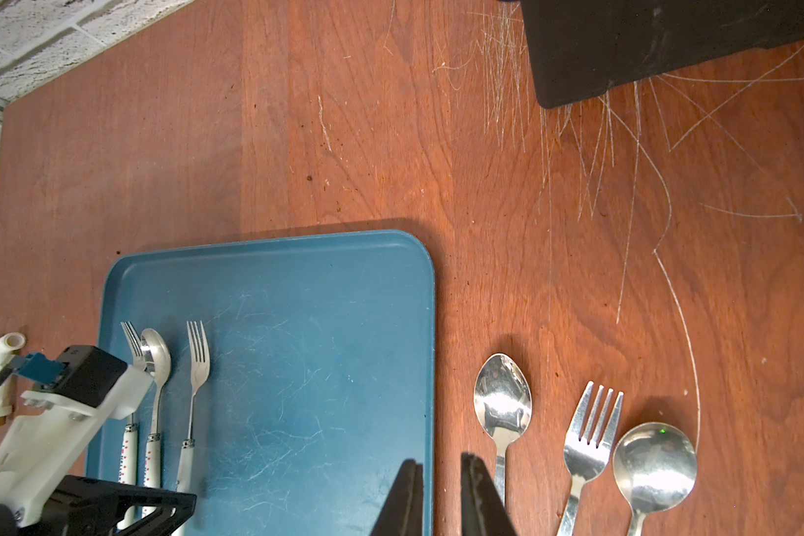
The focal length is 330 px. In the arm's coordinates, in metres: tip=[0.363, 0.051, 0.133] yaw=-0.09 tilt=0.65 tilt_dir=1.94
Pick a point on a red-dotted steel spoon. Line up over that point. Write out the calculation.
Red-dotted steel spoon: at (155, 357)
Spot straight below the gripper: (449, 480)
Offset right in the picture: about -0.325 m
Offset up in the picture: about 0.016 m
Picture right, in the arm's axes = (cos(yaw), sin(yaw)) = (cos(-0.09), sin(-0.09)) = (0.996, -0.090)
Picture up, in the arm's axes = (-sin(yaw), cos(yaw)) = (0.090, 0.996)
Move = offset right * picture right + offset up * picture up = -0.325 * (0.996, -0.090) + 0.016 * (0.090, 0.996) = (-0.322, 0.045) m
New position = tip + move = (0.363, 0.051) + (-0.322, 0.045) = (0.041, 0.096) m
Length of the move = sqrt((-0.322)^2 + 0.045^2) = 0.325 m
Lined up to begin with (within 0.02 m)? 0.325 >= 0.02, so no
